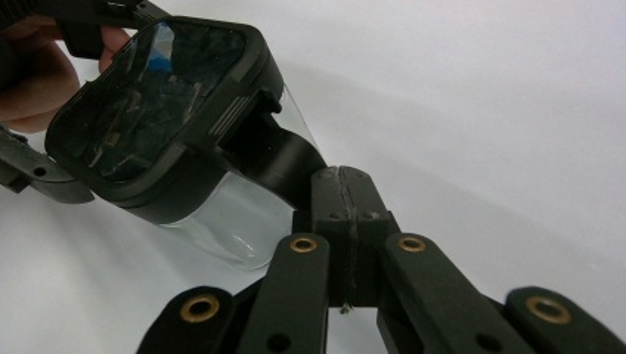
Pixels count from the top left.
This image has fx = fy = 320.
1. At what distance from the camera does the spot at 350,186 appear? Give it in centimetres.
9.4 centimetres from the camera.
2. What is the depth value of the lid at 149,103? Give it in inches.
I'd say 4.0 inches.
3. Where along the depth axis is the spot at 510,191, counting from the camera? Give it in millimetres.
About 144 millimetres.
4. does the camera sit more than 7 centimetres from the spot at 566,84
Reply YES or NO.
YES
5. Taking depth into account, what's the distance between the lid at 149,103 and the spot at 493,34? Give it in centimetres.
Roughly 19.6 centimetres in a straight line.
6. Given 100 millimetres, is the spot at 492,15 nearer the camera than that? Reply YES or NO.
NO
